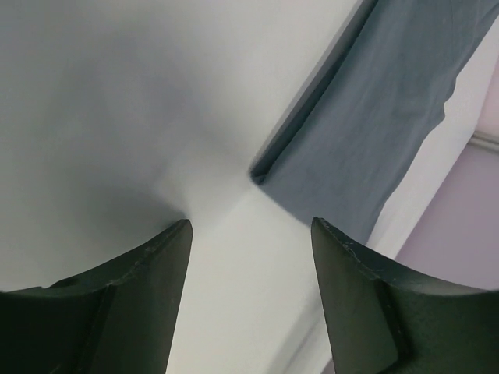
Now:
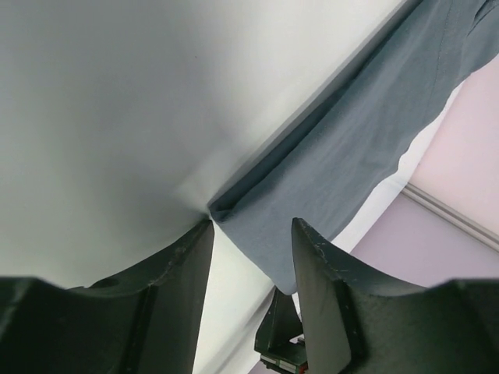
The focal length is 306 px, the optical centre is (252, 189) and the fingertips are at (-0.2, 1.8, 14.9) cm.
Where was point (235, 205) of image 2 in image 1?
[269, 170]
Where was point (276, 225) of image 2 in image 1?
[316, 185]
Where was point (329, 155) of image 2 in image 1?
[352, 114]
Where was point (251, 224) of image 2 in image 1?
[289, 186]
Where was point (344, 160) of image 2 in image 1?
[371, 114]
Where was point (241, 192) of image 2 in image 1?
[272, 159]
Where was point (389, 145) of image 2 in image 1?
[420, 91]
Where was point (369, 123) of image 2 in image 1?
[388, 75]
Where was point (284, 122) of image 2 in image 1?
[297, 91]
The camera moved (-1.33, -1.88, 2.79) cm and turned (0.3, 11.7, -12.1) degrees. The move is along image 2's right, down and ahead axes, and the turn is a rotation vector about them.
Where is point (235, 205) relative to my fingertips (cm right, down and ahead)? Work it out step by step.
In image 1: (269, 170)
Lens distortion: small
With the camera's turn undone = (269, 170) rotated by (-0.3, -11.7, 12.1) degrees = (210, 169)
Disparity in y = 169 − 205 = -36 px
Pixels from centre = 169 − 189 = -20 px
Depth = (focal length × move down − pixels from centre × move ahead) / disparity = (306 × (-1.88) − (-20) × 2.79) / (-36) = (-575.28 − (-55.8)) / (-36) = -519.48 / (-36) = 14.4 cm
Right of the camera = (x − centre x) × depth / focal length = (235 − 252) × 14.4 / 306 = -0.8 cm
Down from the camera = (y − centre y) × depth / focal length = (205 − 189) × 14.4 / 306 = 0.8 cm
Offset = (right, down, depth) − fingertips = (-0.8, 0.8, 14.4) − (-0.2, 1.8, 14.9) = (-0.6, -1.0, -0.5) cm
Between the fingers? maybe
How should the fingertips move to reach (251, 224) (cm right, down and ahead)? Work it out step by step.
In image 1: (289, 186)
Lens distortion: small
With the camera's turn undone = (289, 186) rotated by (-0.3, -11.7, 12.1) degrees = (226, 189)
Disparity in y = 189 − 224 = -35 px
Pixels from centre = 189 − 189 = 0 px
Depth = (focal length × move down − pixels from centre × move ahead) / disparity = (306 × (-1.88) − 0 × 2.79) / (-35) = (-575.28 − 0) / (-35) = -575.28 / (-35) = 16.4 cm
Right of the camera = (x − centre x) × depth / focal length = (251 − 252) × 16.4 / 306 = -0.1 cm
Down from the camera = (y − centre y) × depth / focal length = (224 − 189) × 16.4 / 306 = 1.9 cm
Offset = (right, down, depth) − fingertips = (-0.1, 1.9, 16.4) − (-0.2, 1.8, 14.9) = (0.1, 0.1, 1.5) cm
Between the fingers? maybe
